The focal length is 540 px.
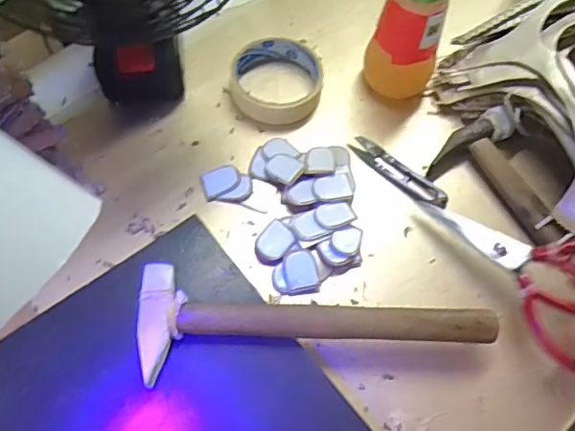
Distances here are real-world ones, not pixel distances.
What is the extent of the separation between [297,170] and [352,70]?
0.14 metres

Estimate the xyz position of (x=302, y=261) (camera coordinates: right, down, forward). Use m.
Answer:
(0.012, 0.037, 0.432)

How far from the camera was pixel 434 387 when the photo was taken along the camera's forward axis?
404 millimetres

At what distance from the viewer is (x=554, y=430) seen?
0.40 metres

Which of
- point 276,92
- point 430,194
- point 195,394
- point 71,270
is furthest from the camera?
point 276,92

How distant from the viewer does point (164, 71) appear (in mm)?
476

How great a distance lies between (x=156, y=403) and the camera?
36.8 cm

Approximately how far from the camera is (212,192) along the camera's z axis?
1.520 ft

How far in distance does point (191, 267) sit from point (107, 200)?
0.10 metres

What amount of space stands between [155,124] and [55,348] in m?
0.22

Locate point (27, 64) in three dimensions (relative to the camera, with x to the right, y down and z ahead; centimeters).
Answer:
(-24.3, -14.1, 50.8)

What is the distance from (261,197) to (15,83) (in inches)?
8.69

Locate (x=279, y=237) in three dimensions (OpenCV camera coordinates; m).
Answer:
(-0.007, 0.017, 0.441)

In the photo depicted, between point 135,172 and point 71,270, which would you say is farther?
point 135,172

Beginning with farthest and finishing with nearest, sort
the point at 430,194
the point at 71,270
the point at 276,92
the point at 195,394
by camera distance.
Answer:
1. the point at 276,92
2. the point at 430,194
3. the point at 71,270
4. the point at 195,394

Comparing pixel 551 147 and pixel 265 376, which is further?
pixel 551 147

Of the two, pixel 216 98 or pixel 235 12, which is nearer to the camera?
pixel 216 98

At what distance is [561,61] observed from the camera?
1.500 ft

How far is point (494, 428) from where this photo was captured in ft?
1.29

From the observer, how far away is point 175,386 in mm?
373

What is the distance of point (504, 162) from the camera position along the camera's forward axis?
47.7cm

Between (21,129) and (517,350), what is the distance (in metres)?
0.43

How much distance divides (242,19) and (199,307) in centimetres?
32.0
